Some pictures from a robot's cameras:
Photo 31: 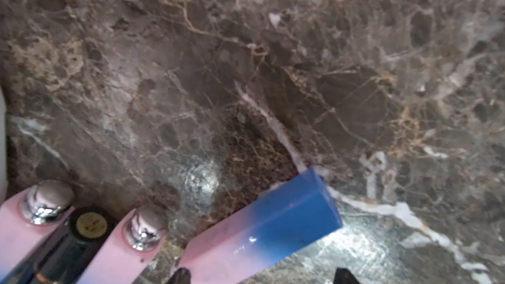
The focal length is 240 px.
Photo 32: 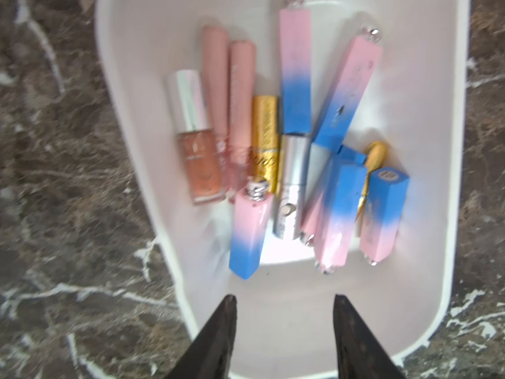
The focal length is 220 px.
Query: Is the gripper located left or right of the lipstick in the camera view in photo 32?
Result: left
